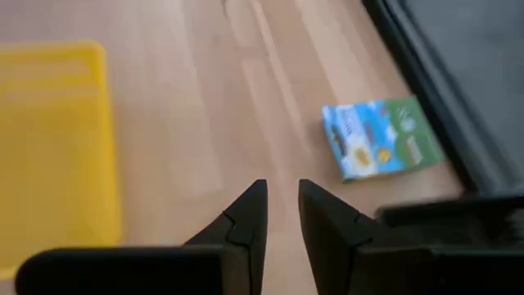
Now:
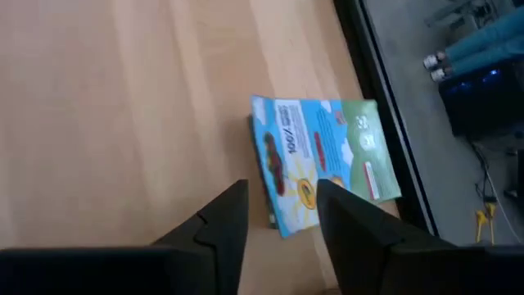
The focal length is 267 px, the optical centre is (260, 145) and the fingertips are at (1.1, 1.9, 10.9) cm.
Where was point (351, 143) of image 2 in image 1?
[395, 126]
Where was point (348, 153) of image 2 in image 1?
[392, 133]
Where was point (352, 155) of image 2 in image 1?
[395, 133]
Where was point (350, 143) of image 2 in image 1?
[393, 126]
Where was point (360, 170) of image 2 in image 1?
[402, 143]
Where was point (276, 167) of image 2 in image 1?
[340, 143]
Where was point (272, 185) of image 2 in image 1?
[338, 153]
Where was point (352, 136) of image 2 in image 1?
[395, 121]
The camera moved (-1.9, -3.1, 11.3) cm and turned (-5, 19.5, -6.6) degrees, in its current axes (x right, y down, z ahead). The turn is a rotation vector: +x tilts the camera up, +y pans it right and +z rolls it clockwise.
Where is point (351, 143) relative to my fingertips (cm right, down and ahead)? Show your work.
Same point in image 1: (395, 126)
Lens distortion: small
Corrected for the turn = (395, 126) rotated by (5, -19.5, 6.6) degrees = (297, 115)
Shift in x = 297 − 351 = -54 px
Pixels from centre = 297 − 260 = 37 px
Depth = (focal length × move right − pixels from centre × move ahead) / shift = (267 × (-1.9) − 37 × 11.3) / (-54) = (-507.3 − 418.1) / (-54) = -925.4 / (-54) = 17.1 cm
Right of the camera = (x − centre x) × depth / focal length = (351 − 260) × 17.1 / 267 = 5.8 cm
Down from the camera = (y − centre y) × depth / focal length = (143 − 145) × 17.1 / 267 = -0.1 cm
Offset = (right, down, depth) − fingertips = (5.8, -0.1, 17.1) − (1.1, 1.9, 10.9) = (4.7, -2.0, 6.2) cm
Between the fingers? no
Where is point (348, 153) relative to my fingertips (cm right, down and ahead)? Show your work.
Same point in image 1: (392, 133)
Lens distortion: small
Corrected for the turn = (392, 133) rotated by (5, -19.5, 6.6) degrees = (294, 121)
Shift in x = 294 − 348 = -54 px
Pixels from centre = 294 − 260 = 34 px
Depth = (focal length × move right − pixels from centre × move ahead) / shift = (267 × (-1.9) − 34 × 11.3) / (-54) = (-507.3 − 384.2) / (-54) = -891.5 / (-54) = 16.5 cm
Right of the camera = (x − centre x) × depth / focal length = (348 − 260) × 16.5 / 267 = 5.4 cm
Down from the camera = (y − centre y) × depth / focal length = (153 − 145) × 16.5 / 267 = 0.5 cm
Offset = (right, down, depth) − fingertips = (5.4, 0.5, 16.5) − (1.1, 1.9, 10.9) = (4.3, -1.4, 5.6) cm
Between the fingers? no
